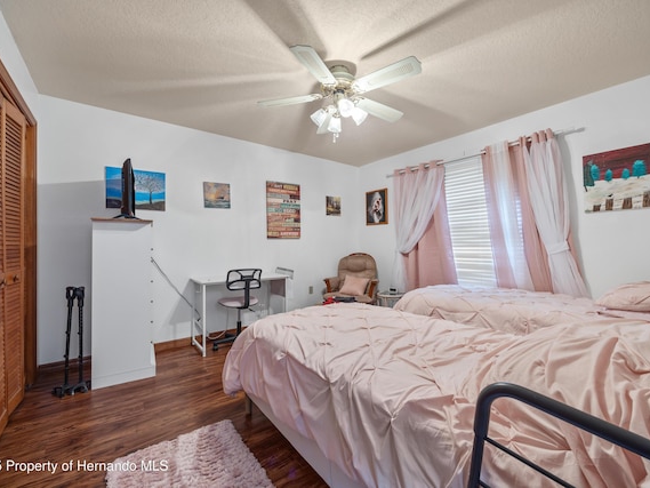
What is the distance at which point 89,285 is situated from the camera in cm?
297

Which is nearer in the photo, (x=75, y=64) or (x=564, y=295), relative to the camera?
(x=75, y=64)

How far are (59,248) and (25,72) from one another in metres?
1.52

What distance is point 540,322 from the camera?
2.25m

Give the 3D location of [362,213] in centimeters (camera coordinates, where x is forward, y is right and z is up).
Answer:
(514, 67, 55)

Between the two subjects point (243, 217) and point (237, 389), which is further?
point (243, 217)

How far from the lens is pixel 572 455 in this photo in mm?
755

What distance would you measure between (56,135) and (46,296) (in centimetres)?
157

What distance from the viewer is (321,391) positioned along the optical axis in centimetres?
130

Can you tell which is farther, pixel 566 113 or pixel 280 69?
pixel 566 113

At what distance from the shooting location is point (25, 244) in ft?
7.88

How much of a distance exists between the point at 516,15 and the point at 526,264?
7.63 feet

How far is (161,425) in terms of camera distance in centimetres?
196

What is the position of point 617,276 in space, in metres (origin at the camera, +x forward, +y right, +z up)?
(2.66, 2.70, -0.30)

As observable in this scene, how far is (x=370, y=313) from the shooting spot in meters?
2.18

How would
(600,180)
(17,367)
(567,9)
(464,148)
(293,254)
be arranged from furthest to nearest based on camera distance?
(293,254) → (464,148) → (600,180) → (17,367) → (567,9)

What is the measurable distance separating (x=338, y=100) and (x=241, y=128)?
166 centimetres

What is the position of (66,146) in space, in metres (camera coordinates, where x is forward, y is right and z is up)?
(2.87, -2.57, 0.97)

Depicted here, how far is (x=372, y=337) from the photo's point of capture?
1663 mm

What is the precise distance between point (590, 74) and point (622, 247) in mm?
1554

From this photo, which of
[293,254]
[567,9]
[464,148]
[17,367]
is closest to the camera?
[567,9]

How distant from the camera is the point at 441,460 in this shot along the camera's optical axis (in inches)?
34.2

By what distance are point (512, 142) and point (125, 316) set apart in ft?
14.2
